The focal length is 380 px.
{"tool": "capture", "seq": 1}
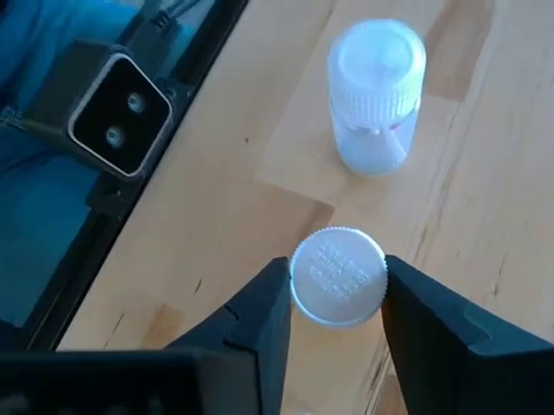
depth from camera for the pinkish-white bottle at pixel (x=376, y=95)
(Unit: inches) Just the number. 4.7
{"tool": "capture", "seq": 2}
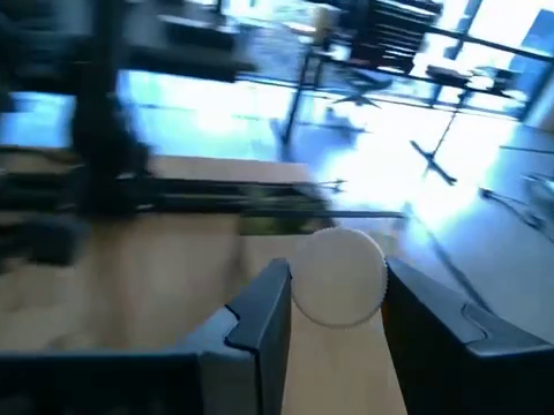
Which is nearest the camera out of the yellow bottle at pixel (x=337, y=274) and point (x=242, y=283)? yellow bottle at pixel (x=337, y=274)
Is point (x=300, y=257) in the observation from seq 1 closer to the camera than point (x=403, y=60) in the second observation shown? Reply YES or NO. YES
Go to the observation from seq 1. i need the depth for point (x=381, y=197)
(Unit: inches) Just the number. 6.5
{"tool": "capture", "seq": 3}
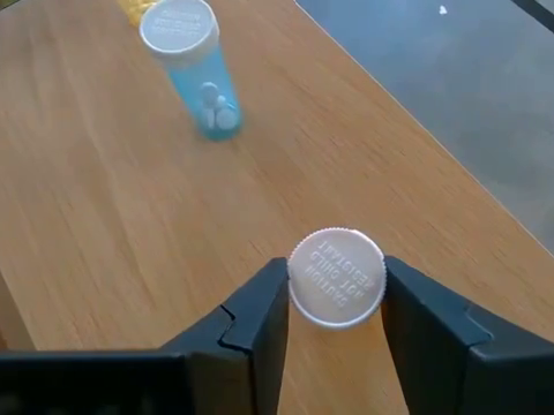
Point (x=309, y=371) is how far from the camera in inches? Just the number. 5.7
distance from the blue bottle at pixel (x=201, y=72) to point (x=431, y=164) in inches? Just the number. 4.2
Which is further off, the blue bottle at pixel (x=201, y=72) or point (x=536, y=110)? point (x=536, y=110)
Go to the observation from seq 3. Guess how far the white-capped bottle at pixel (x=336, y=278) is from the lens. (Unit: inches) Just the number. 3.8
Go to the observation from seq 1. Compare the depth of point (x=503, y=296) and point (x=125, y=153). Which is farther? point (x=125, y=153)
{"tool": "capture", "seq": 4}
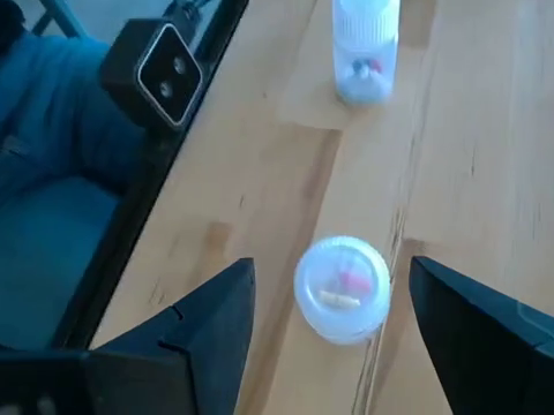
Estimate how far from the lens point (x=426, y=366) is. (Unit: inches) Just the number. 6.2
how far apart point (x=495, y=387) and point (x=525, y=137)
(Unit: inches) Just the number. 6.7
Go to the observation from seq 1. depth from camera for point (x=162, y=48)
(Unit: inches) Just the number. 7.5
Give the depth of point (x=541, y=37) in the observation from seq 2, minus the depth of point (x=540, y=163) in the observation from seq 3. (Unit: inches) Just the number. 114.8
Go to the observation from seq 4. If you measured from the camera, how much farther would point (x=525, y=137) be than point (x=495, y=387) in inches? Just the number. 4.9
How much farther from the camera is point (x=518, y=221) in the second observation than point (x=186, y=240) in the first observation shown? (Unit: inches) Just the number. 96.3
